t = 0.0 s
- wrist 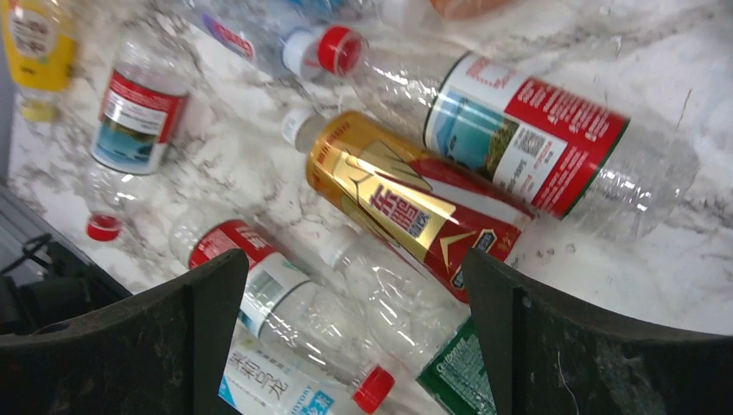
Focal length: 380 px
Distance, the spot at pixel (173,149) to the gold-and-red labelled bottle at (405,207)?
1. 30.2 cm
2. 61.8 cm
1. 30.2 cm
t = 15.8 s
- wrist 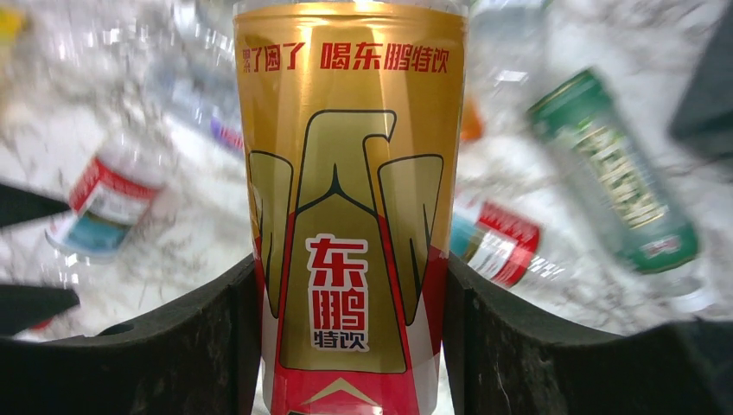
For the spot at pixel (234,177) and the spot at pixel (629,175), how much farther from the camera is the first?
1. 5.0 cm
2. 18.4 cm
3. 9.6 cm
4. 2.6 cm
3. 9.6 cm
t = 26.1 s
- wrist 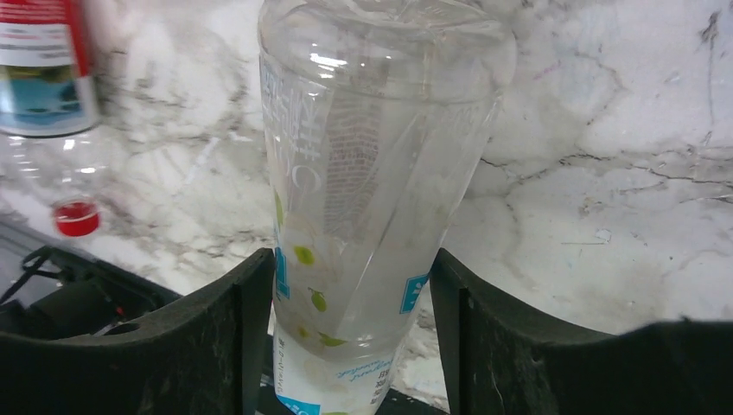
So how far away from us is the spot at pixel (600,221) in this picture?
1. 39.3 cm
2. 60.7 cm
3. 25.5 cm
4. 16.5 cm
4. 16.5 cm
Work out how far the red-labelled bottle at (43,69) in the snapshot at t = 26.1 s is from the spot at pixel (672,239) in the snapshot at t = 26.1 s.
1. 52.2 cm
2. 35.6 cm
2. 35.6 cm
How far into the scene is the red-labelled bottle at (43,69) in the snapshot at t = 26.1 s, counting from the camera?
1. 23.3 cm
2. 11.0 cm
1. 23.3 cm
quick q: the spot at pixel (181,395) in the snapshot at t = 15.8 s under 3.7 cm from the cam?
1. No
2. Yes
1. No
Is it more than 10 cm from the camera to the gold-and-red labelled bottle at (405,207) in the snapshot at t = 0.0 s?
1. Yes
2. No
1. Yes
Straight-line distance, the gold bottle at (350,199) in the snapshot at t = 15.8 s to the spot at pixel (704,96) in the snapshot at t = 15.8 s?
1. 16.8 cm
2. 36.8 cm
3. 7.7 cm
2. 36.8 cm
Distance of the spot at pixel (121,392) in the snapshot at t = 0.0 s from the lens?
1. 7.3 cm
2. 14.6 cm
1. 7.3 cm
